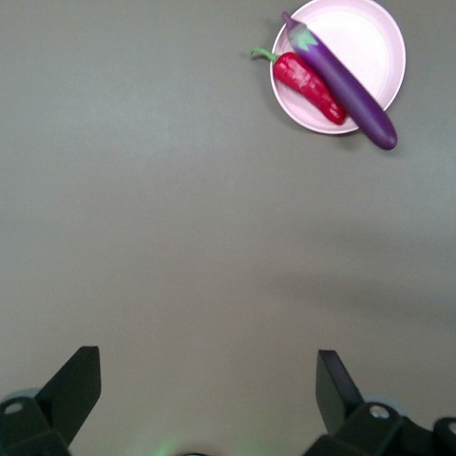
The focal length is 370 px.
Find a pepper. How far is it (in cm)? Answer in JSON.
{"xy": [291, 70], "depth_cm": 53.3}
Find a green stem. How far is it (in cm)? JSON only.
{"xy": [268, 54], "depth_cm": 54.3}
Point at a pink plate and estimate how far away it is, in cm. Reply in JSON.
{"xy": [356, 28], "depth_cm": 55.7}
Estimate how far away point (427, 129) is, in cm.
57.5
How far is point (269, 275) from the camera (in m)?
0.64
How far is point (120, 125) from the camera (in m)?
0.61
